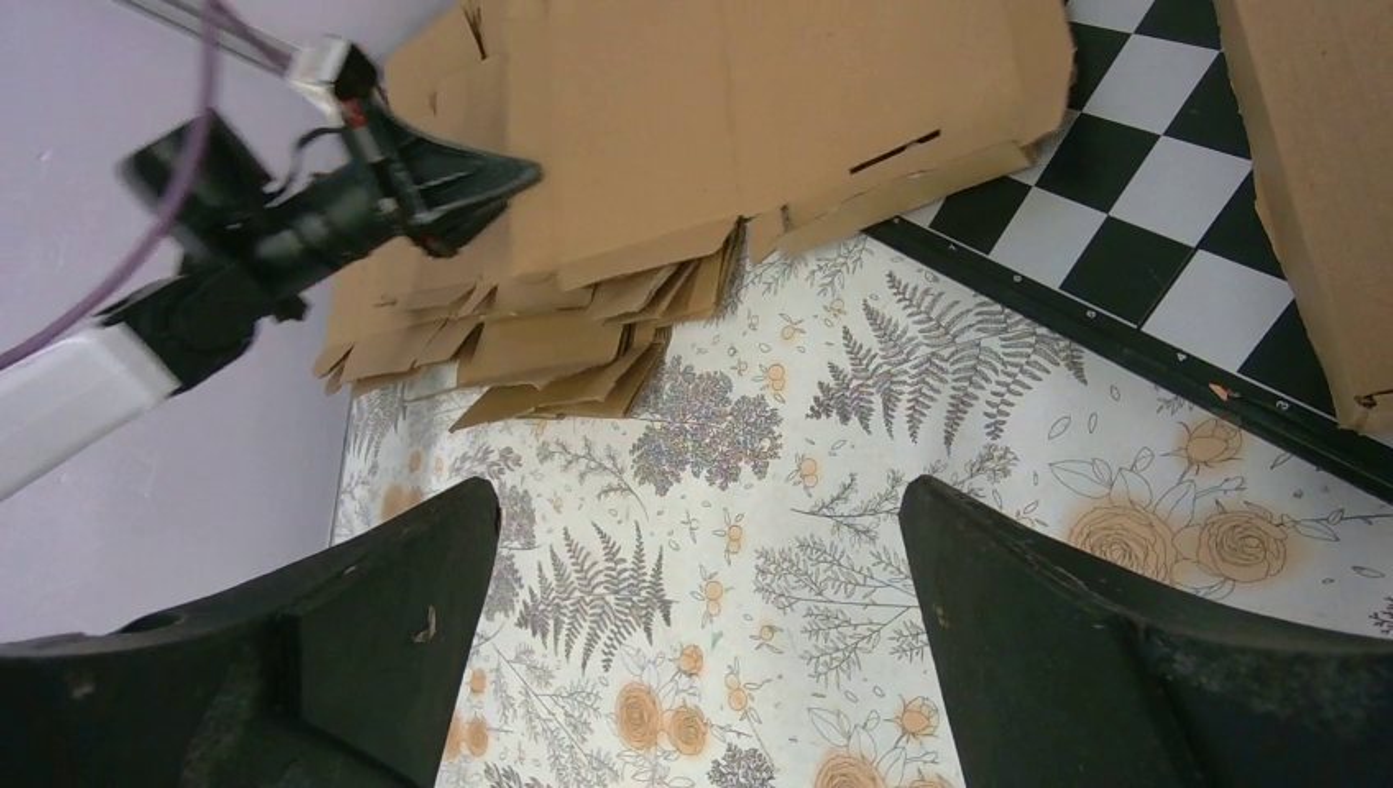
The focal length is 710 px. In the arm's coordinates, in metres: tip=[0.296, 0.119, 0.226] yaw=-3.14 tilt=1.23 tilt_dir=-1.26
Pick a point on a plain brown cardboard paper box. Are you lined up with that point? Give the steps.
Plain brown cardboard paper box: at (1308, 50)
Where the gripper would land, going straight down: (1029, 533)
Gap right in the image ≈ 0.119 m
Gap up in the image ≈ 0.137 m
Image right, in the arm's axes = (cos(yaw), sin(yaw)) = (cos(-3.14), sin(-3.14)) = (-1.000, -0.002)
Image up, in the arm's axes = (-sin(yaw), cos(yaw)) = (0.002, -1.000)
Move = gap right * image right + gap up * image up = 0.119 * (-1.000, -0.002) + 0.137 * (0.002, -1.000) = (-0.119, -0.137) m
Goal = tip + move = (0.296, 0.119) + (-0.119, -0.137) = (0.177, -0.018) m
Distance to move = sqrt((-0.119)^2 + (-0.137)^2) = 0.181 m
Lined up (within 0.02 m)? 0.181 >= 0.02, so no
